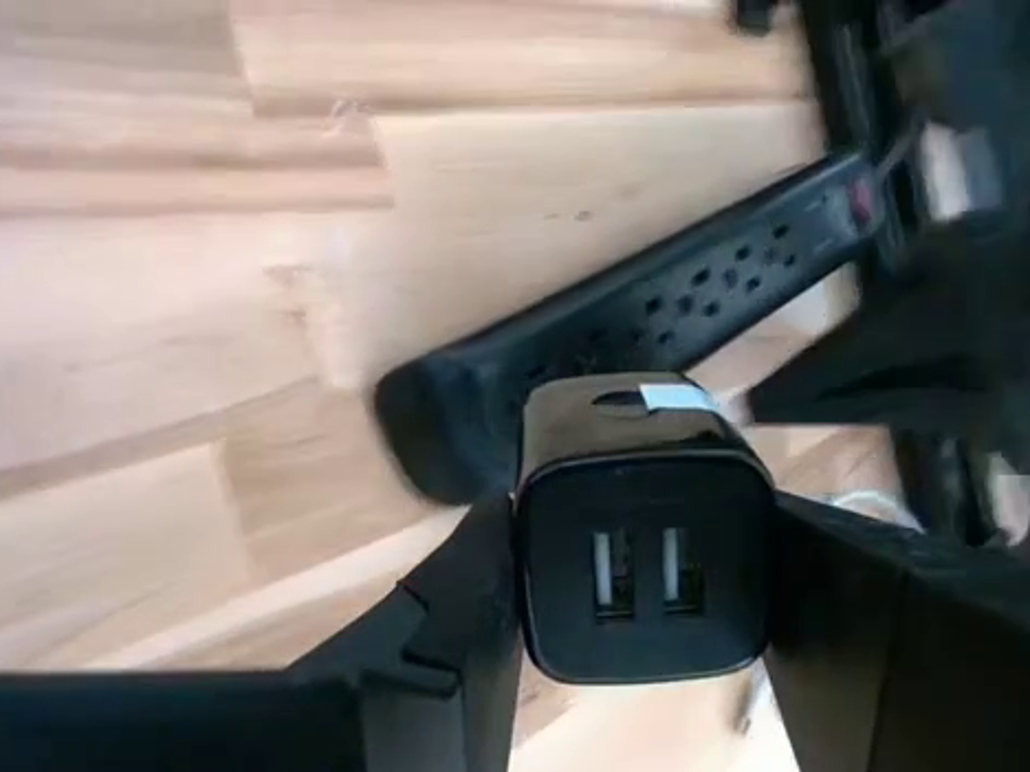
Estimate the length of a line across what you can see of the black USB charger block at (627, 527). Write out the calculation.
Real span ≈ 3.2 cm
Opposite edges: (515, 532), (766, 523)
Span in pixels = √((766 − 515)² + (532 − 523)²) = 251 px
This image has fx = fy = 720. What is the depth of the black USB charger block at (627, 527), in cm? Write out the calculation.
Depth = focal length × real span ÷ span in pixels = 720 × 3.2 ÷ 251 = 9.2 cm
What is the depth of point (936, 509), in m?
0.40
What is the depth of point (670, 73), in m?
0.33
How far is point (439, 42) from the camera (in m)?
0.25
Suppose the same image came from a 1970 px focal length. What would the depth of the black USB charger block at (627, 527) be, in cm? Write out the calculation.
Depth = focal length × real span ÷ span in pixels = 1970 × 3.2 ÷ 251 = 25.1 cm
